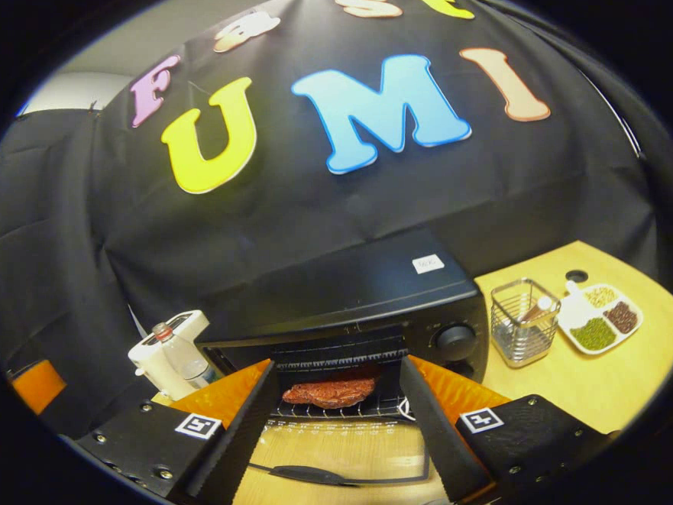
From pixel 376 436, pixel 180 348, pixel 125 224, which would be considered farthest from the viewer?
pixel 125 224

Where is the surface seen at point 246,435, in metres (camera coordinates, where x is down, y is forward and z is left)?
(0.085, 0.068, 0.037)

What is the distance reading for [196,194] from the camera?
53.4 cm

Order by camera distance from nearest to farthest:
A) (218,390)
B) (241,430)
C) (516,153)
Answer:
1. (241,430)
2. (218,390)
3. (516,153)

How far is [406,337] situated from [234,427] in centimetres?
14.6

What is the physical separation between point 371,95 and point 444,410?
0.58m

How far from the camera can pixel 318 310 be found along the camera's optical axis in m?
0.21

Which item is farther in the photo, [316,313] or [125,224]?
[125,224]

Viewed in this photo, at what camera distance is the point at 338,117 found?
451 millimetres

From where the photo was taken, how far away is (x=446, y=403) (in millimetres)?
79

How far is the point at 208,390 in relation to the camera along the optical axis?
90 millimetres

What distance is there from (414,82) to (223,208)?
561mm

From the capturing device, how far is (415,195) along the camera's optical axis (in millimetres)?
467

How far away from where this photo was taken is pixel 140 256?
624 mm

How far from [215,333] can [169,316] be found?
622 millimetres

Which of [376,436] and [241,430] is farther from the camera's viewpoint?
[376,436]

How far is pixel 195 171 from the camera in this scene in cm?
50.8

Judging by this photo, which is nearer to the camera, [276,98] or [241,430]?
[241,430]

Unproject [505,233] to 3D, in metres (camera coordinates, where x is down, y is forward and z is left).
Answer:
(-0.052, 0.449, -0.373)

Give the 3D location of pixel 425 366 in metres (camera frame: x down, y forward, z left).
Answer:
(0.073, 0.119, -0.051)

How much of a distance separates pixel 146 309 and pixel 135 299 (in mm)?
68

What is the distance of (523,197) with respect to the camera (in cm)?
42.4

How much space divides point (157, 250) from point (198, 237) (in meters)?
0.19
